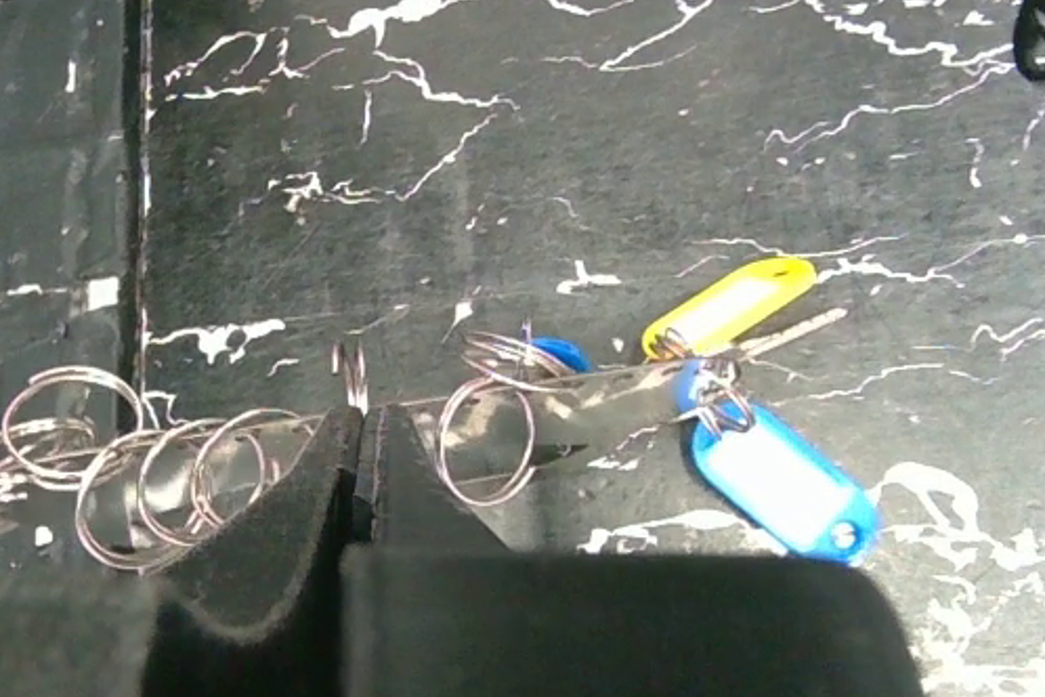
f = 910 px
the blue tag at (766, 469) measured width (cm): 2.2
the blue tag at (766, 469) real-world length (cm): 4.2
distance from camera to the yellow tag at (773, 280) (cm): 23.0
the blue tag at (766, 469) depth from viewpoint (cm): 21.6
